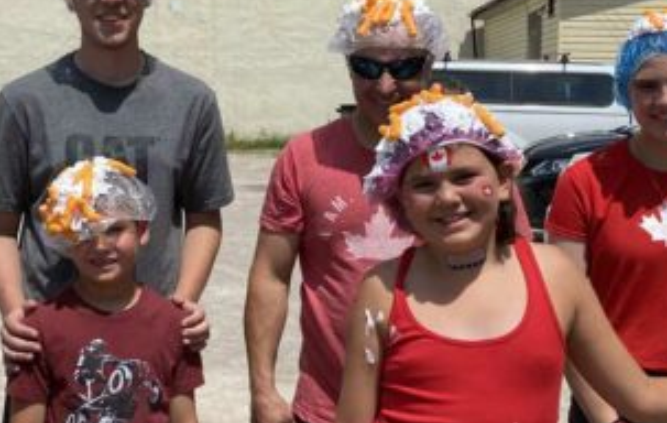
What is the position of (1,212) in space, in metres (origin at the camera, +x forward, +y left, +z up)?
(2.98, 0.83, 0.00)

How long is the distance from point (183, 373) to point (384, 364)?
545 millimetres

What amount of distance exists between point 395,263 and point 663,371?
73 cm

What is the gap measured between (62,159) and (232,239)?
369 inches

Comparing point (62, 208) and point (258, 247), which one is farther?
point (258, 247)

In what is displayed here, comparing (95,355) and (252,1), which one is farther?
(252,1)

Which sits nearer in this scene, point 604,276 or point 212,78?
point 604,276

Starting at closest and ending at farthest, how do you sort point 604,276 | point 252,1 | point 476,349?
point 476,349, point 604,276, point 252,1

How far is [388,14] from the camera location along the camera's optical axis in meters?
3.03

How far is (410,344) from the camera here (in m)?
2.50

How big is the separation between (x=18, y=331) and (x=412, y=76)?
116 cm

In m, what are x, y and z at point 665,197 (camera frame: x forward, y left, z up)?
(2.91, -0.79, 0.03)

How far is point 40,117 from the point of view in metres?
2.95

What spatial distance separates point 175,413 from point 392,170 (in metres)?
0.80

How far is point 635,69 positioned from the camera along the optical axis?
298 centimetres

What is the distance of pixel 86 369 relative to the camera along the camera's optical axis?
8.92 ft

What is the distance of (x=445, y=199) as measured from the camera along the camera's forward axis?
250 cm

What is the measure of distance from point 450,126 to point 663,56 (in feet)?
2.42

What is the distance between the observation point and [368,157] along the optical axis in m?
3.11

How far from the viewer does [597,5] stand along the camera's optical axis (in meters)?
22.2

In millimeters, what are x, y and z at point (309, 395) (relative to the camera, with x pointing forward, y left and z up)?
(3138, 64, -481)

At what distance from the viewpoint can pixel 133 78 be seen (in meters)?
3.06

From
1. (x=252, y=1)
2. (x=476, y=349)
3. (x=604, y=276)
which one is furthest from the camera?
(x=252, y=1)
